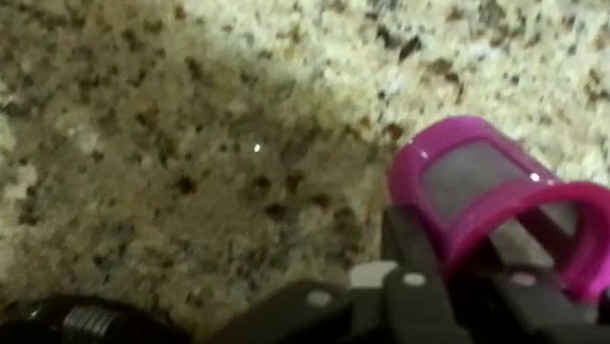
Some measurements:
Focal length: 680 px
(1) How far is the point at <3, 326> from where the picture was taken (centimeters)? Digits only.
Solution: 31.1
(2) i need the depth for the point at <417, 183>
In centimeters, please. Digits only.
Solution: 16.8
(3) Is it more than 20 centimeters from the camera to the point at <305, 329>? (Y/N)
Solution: N
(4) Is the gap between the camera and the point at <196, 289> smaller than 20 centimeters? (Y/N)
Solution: N
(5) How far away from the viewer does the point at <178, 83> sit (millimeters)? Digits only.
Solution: 280
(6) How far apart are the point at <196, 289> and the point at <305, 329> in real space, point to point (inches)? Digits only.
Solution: 8.7
